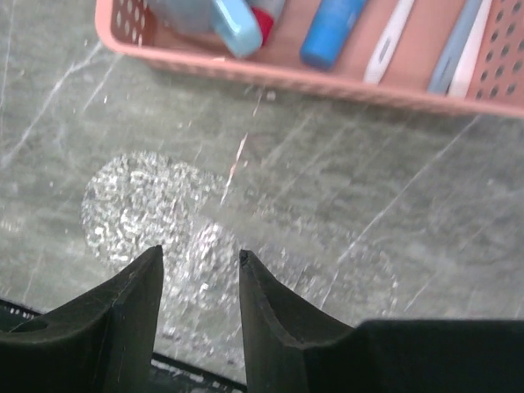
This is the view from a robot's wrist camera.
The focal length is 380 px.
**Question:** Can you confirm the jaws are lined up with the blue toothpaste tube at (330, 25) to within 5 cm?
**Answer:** No

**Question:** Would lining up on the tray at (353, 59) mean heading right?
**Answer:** Yes

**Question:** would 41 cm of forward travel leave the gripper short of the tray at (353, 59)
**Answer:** No

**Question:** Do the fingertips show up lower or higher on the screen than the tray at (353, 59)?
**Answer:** Lower

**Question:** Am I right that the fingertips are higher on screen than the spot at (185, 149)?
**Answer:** No

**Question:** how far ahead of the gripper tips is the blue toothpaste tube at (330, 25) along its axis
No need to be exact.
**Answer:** 21 cm

